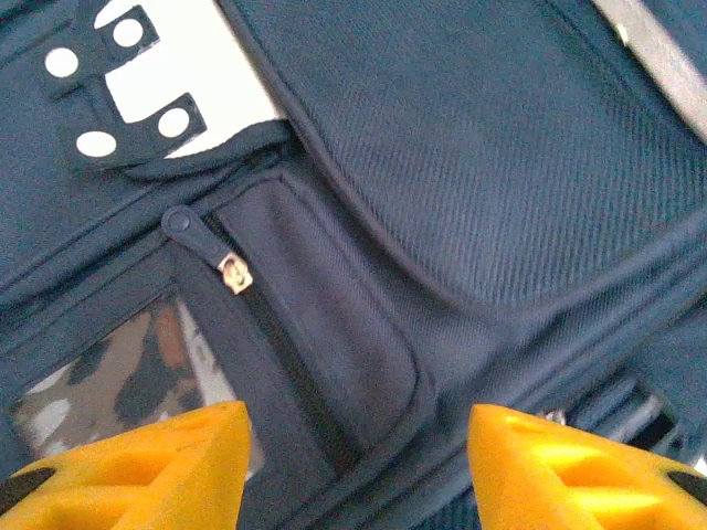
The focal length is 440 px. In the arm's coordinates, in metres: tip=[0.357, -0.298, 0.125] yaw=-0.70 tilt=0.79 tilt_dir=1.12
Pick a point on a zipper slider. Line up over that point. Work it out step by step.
Zipper slider: pixel (182, 225)
Spot straight below the gripper: (392, 419)
Gap right in the image ~ -0.078 m
Gap up in the image ~ 0.070 m
Image right, in the arm's axes = (cos(yaw), sin(yaw)) = (cos(-0.70), sin(-0.70)) = (0.765, -0.644)
Image up, in the arm's axes = (-sin(yaw), cos(yaw)) = (0.644, 0.765)
Move = gap right * image right + gap up * image up = -0.078 * (0.765, -0.644) + 0.070 * (0.644, 0.765) = (-0.015, 0.104) m
Target = tip + move = (0.357, -0.298) + (-0.015, 0.104) = (0.342, -0.194) m
Distance to move = sqrt((-0.015)**2 + 0.104**2) = 0.105 m
Already lined up (within 0.02 m)? 0.105 >= 0.02, so no
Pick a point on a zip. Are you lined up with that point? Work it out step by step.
Zip: pixel (204, 237)
Spot straight below the gripper: (392, 419)
Gap right in the image ~ -0.069 m
Gap up in the image ~ 0.065 m
Image right, in the arm's axes = (cos(yaw), sin(yaw)) = (cos(-0.70), sin(-0.70)) = (0.765, -0.644)
Image up, in the arm's axes = (-sin(yaw), cos(yaw)) = (0.644, 0.765)
Move = gap right * image right + gap up * image up = -0.069 * (0.765, -0.644) + 0.065 * (0.644, 0.765) = (-0.011, 0.094) m
Target = tip + move = (0.357, -0.298) + (-0.011, 0.094) = (0.346, -0.204) m
Distance to move = sqrt((-0.011)**2 + 0.094**2) = 0.095 m
Lined up (within 0.02 m)? 0.095 >= 0.02, so no
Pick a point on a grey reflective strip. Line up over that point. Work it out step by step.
Grey reflective strip: pixel (639, 27)
Spot straight below the gripper: (392, 419)
Gap right in the image ~ 0.085 m
Gap up in the image ~ 0.118 m
Image right, in the arm's axes = (cos(yaw), sin(yaw)) = (cos(-0.70), sin(-0.70)) = (0.765, -0.644)
Image up, in the arm's axes = (-sin(yaw), cos(yaw)) = (0.644, 0.765)
Move = gap right * image right + gap up * image up = 0.085 * (0.765, -0.644) + 0.118 * (0.644, 0.765) = (0.141, 0.036) m
Target = tip + move = (0.357, -0.298) + (0.141, 0.036) = (0.498, -0.262) m
Distance to move = sqrt(0.141**2 + 0.036**2) = 0.146 m
Already lined up (within 0.02 m)? 0.146 >= 0.02, so no
